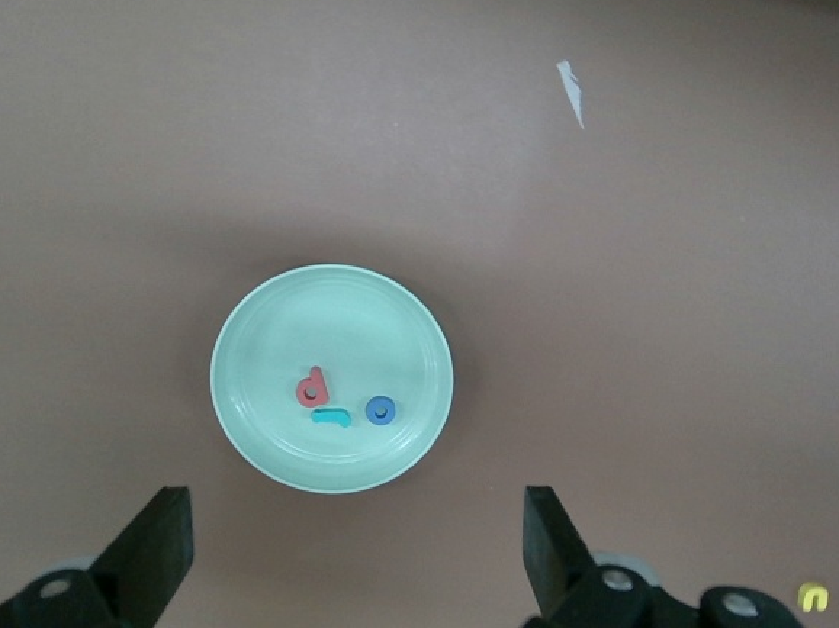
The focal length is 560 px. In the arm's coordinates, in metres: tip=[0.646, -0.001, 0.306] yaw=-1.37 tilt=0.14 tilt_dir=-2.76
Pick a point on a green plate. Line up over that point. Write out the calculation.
Green plate: pixel (340, 319)
Spot straight below the gripper: (372, 282)
Offset right in the image ≈ -0.028 m
Offset up in the image ≈ -0.033 m
Image right, in the arm's axes = (cos(yaw), sin(yaw)) = (cos(-1.37), sin(-1.37)) = (0.199, -0.980)
Image up, in the arm's axes = (-sin(yaw), cos(yaw)) = (0.980, 0.199)
Move = offset right * image right + offset up * image up = -0.028 * (0.199, -0.980) + (-0.033) * (0.980, 0.199) = (-0.038, 0.021) m
New position = tip + move = (0.646, -0.001) + (-0.038, 0.021) = (0.608, 0.020) m
Distance to move = sqrt((-0.038)^2 + 0.021^2) = 0.043 m
Lined up before the move (within 0.02 m)? 0.043 >= 0.02, so no
